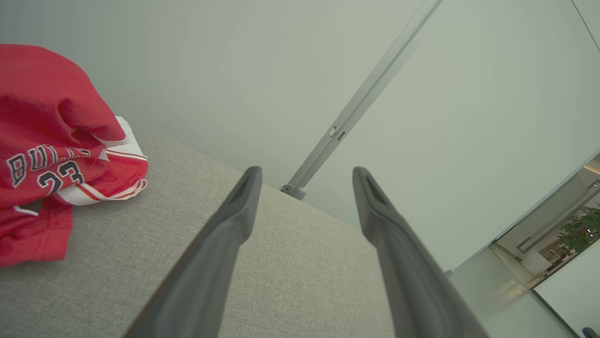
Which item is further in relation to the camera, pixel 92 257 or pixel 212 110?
pixel 212 110

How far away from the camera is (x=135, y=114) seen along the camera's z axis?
653 millimetres

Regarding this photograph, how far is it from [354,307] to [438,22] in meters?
0.750

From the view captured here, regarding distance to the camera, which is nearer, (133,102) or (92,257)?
(92,257)

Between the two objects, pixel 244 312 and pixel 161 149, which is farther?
pixel 161 149

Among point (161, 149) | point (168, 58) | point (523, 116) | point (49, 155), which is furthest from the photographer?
point (523, 116)

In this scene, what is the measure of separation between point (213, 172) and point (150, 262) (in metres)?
0.201

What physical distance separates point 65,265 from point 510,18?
107.5 centimetres

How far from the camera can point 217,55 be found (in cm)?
60.8

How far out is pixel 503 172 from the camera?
0.908m

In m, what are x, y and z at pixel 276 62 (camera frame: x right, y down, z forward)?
(-0.068, -0.274, 0.631)

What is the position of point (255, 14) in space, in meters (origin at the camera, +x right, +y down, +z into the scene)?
(-0.115, -0.373, 0.574)

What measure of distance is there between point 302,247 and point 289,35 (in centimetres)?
52.9

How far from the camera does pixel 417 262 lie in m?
0.062

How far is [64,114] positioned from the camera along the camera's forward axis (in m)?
0.169

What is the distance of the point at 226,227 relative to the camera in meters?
0.074

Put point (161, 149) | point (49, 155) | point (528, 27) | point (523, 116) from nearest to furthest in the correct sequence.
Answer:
point (49, 155)
point (161, 149)
point (528, 27)
point (523, 116)

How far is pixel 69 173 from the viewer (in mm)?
191

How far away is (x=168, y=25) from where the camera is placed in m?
0.563

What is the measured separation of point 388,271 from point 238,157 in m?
0.721

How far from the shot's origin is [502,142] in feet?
2.769

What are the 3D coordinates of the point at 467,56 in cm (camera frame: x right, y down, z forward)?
(50.9, -32.3, 68.8)

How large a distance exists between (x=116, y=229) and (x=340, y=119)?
62.8 centimetres
